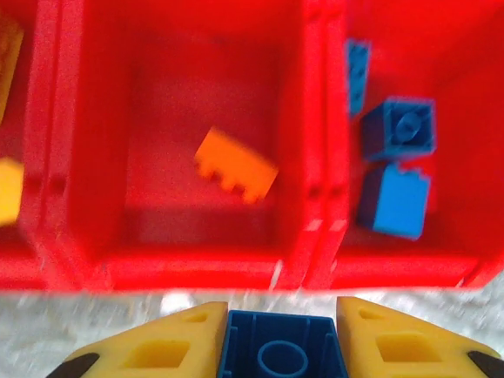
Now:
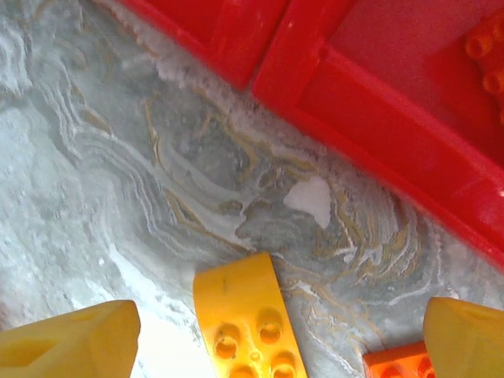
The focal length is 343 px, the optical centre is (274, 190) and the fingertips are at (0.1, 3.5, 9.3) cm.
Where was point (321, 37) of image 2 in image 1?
[97, 263]
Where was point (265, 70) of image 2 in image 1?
[84, 286]
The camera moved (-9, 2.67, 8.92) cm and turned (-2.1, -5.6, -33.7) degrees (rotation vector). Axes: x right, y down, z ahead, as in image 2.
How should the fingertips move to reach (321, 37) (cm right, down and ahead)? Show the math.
Same point in image 1: (97, 263)
Lens distortion: small
Corrected for the turn = (97, 263) rotated by (2.1, 5.6, 33.7) degrees = (130, 152)
Parallax in x = 130 - 321 = -191 px
Pixels from centre = 130 - 274 = -144 px
Depth = (focal length * move right - pixels from centre * move ahead) / parallax = (343 * (-9) - (-144) * 8.92) / (-191) = (-3087 - (-1284.48)) / (-191) = -1802.52 / (-191) = 9.4 cm
Right of the camera = (x - centre x) * depth / focal length = (321 - 274) * 9.4 / 343 = 1.3 cm
Down from the camera = (y - centre y) * depth / focal length = (37 - 190) * 9.4 / 343 = -4.2 cm
From the fingertips = (right, down, depth) - fingertips = (1.3, -4.2, 9.4) - (0.1, 3.5, 9.3) = (1.2, -7.7, 0.1) cm
Between the fingers? no
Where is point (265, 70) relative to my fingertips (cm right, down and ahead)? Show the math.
Same point in image 1: (84, 286)
Lens distortion: small
Corrected for the turn = (84, 286) rotated by (2.1, 5.6, 33.7) degrees = (108, 164)
Parallax in x = 108 - 265 = -157 px
Pixels from centre = 108 - 274 = -166 px
Depth = (focal length * move right - pixels from centre * move ahead) / parallax = (343 * (-9) - (-166) * 8.92) / (-157) = (-3087 - (-1480.72)) / (-157) = -1606.28 / (-157) = 10.2 cm
Right of the camera = (x - centre x) * depth / focal length = (265 - 274) * 10.2 / 343 = -0.3 cm
Down from the camera = (y - centre y) * depth / focal length = (70 - 190) * 10.2 / 343 = -3.6 cm
From the fingertips = (right, down, depth) - fingertips = (-0.3, -3.6, 10.2) - (0.1, 3.5, 9.3) = (-0.4, -7.1, 0.9) cm
Between the fingers? no
